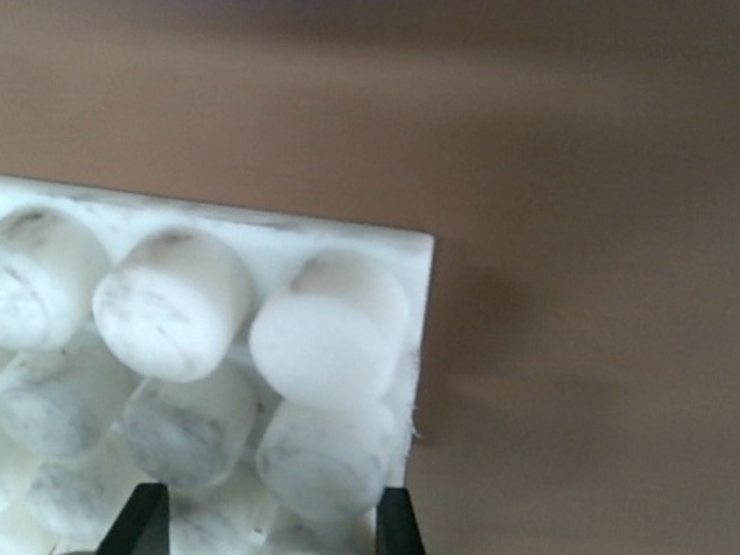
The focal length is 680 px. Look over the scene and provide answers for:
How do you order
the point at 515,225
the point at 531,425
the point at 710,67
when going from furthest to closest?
the point at 531,425 → the point at 515,225 → the point at 710,67

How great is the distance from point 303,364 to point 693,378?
0.080m

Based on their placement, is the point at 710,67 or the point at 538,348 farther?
the point at 538,348

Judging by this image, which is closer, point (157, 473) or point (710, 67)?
point (710, 67)

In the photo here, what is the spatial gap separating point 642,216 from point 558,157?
0.019m

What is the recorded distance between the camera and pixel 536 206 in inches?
5.10

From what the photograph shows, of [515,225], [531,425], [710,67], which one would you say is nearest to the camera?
[710,67]

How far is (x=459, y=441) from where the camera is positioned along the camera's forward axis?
163 millimetres

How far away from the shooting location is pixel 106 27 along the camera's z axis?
12.5cm

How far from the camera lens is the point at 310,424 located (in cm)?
13.3

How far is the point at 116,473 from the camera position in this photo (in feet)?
0.510

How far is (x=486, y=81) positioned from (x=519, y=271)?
3.9 cm

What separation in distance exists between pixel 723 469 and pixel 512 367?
0.169 feet

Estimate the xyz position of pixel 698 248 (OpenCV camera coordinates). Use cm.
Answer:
(6.0, -0.5, 12.8)

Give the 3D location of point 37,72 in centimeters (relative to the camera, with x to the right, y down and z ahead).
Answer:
(-6.7, -4.2, 13.3)

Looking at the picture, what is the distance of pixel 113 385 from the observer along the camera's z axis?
14.9 cm

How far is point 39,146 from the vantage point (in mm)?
142

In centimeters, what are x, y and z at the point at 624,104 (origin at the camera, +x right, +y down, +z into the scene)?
(4.3, -2.9, 11.7)

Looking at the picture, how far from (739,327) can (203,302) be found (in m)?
0.102

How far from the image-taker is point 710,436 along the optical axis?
0.149 meters

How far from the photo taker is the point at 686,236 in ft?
0.417

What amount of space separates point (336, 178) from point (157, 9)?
0.046m
